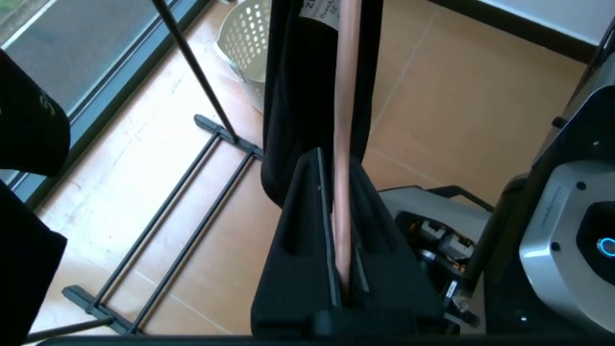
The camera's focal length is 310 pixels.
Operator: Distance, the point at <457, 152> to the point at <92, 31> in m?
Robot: 1.48m
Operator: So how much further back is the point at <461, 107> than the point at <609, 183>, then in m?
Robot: 1.02m
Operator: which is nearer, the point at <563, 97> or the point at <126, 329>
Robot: The point at <126, 329>
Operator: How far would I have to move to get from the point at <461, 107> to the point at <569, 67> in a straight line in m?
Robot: 0.51m
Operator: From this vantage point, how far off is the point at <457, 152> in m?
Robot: 1.23m
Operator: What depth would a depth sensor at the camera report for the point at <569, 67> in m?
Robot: 1.32m
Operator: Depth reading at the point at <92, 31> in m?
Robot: 1.17m
